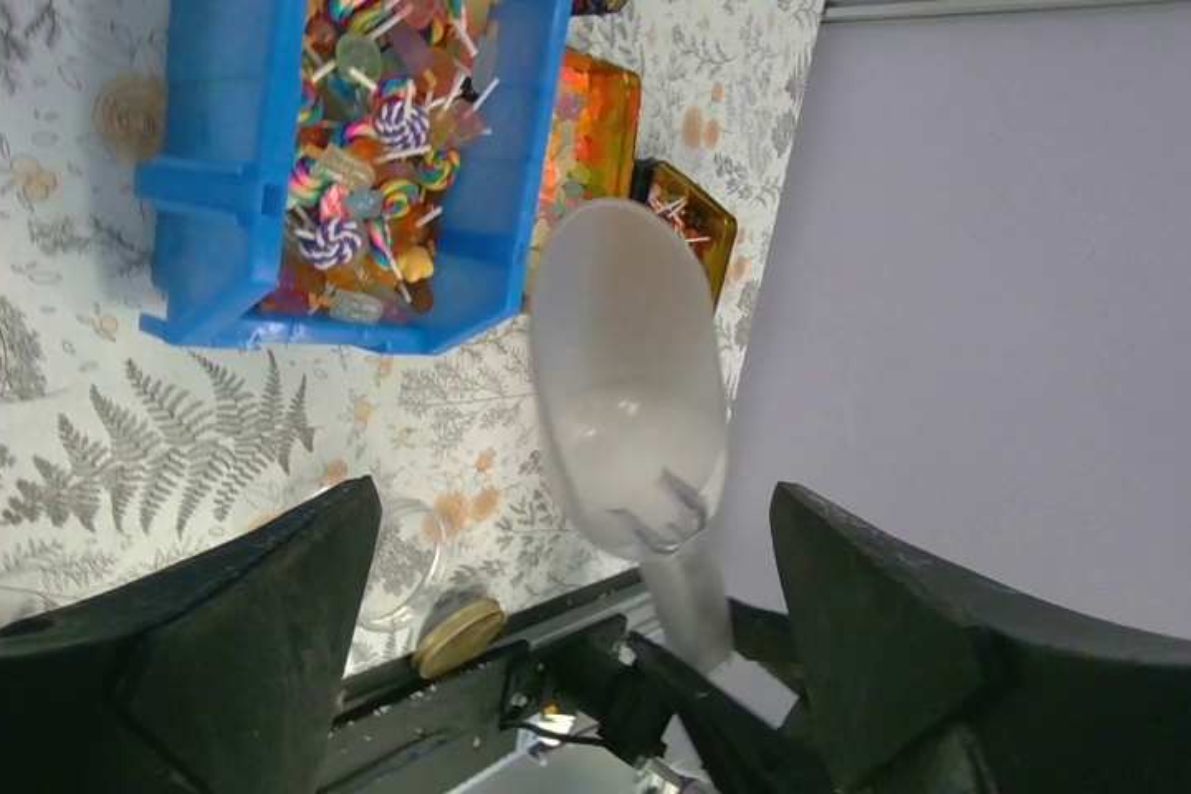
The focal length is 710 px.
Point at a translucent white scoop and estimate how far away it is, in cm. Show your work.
Position in the image: (629, 389)
Edges: (543, 446), (724, 427)
Apparent size = √((724 - 543)² + (446 - 427)²) = 182 px
Actual size ≈ 6.3 cm
Distance = focal length · actual size / apparent size = 710 · 6.3 / 182 = 24.6 cm
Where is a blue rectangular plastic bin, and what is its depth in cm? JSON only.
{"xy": [210, 182], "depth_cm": 27.1}
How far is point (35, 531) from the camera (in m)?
0.326
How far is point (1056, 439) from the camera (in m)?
0.750
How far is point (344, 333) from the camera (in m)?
0.368
